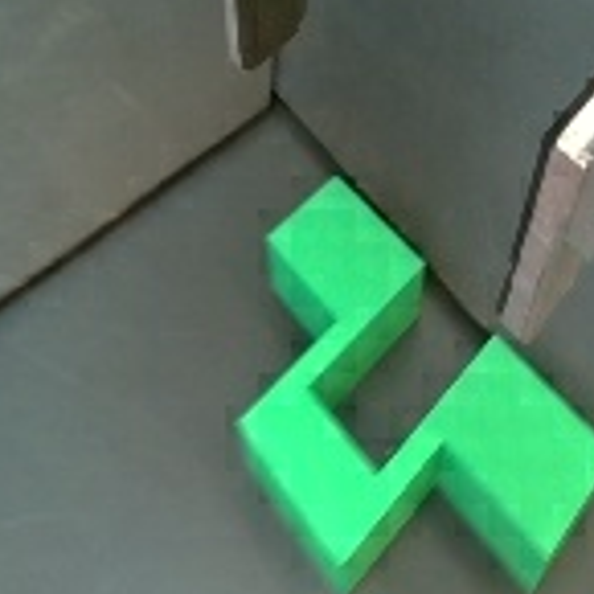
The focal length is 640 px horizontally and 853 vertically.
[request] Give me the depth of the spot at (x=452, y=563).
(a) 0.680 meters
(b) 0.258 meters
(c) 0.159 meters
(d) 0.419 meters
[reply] (b)
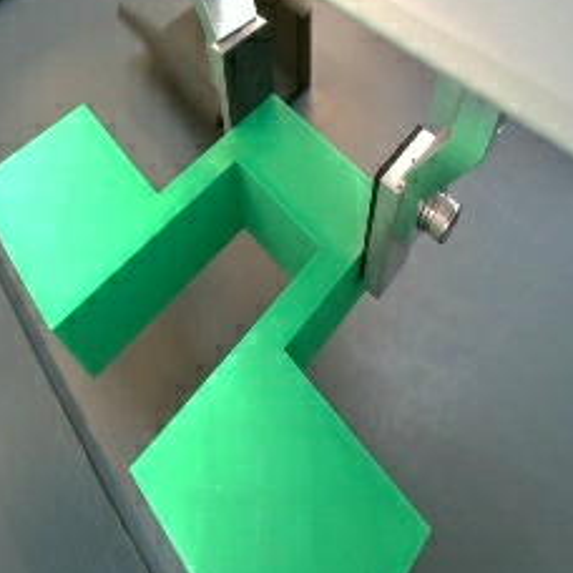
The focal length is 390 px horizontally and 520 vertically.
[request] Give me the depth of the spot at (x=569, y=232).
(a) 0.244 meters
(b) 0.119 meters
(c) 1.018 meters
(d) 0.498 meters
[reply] (a)
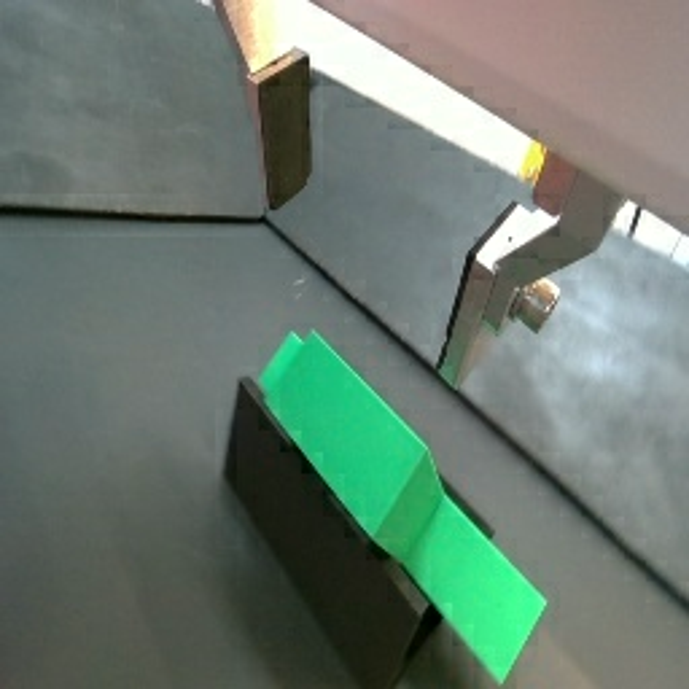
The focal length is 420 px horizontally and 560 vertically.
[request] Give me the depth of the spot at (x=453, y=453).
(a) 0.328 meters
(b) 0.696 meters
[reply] (a)
